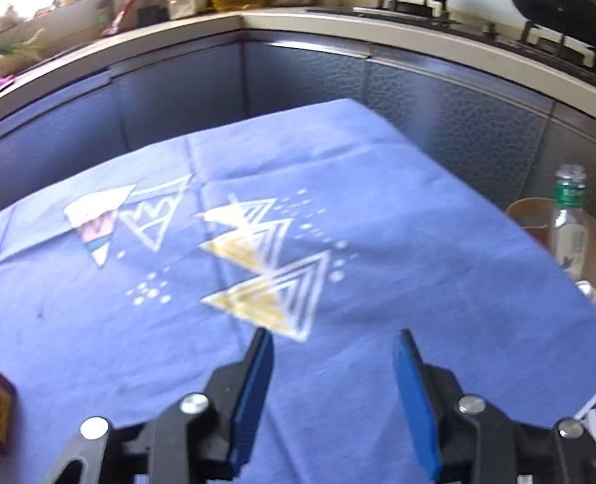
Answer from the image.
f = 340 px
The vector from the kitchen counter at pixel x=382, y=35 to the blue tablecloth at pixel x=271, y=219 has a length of 503 millimeters.
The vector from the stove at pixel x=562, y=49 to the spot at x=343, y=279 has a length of 704 millimeters.
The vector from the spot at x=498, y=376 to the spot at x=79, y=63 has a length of 795 millimeters.
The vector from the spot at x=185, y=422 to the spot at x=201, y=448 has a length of 7 millimeters.
